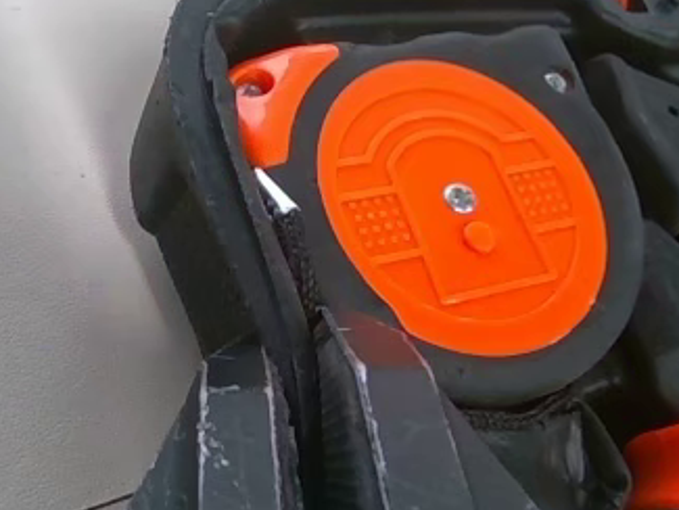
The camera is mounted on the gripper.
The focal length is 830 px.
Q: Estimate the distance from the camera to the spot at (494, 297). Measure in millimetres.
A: 113
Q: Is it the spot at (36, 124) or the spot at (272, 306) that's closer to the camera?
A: spot at (272, 306)
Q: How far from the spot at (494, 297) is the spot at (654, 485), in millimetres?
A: 34
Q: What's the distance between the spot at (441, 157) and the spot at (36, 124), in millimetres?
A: 62
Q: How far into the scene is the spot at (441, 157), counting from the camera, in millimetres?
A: 120
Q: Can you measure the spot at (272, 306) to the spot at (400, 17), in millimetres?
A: 66
